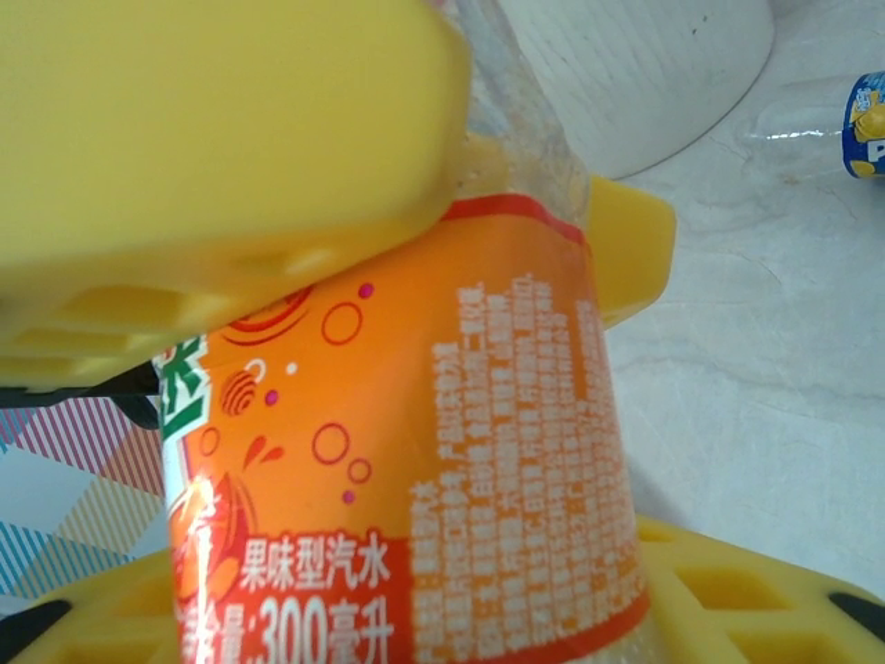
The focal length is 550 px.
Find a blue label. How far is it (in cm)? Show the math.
Location: (855, 152)
Endpoints: (863, 76), (863, 176)
Apparent size = 176 - 76 = 100 px
Actual size: about 5.3 cm
Depth = focal length * actual size / apparent size = 550 * 5.3 / 100 = 29.1 cm
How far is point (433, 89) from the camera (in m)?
0.038
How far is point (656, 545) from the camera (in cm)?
7.5
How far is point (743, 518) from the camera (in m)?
0.282
